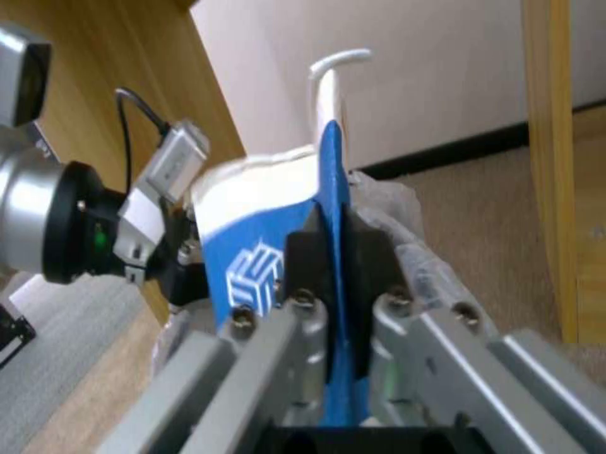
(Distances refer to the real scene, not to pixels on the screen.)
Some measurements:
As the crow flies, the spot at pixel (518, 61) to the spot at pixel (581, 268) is 0.497 m.
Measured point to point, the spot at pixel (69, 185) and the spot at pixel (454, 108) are 0.866 m apart.
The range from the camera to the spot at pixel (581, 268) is 0.399 m.
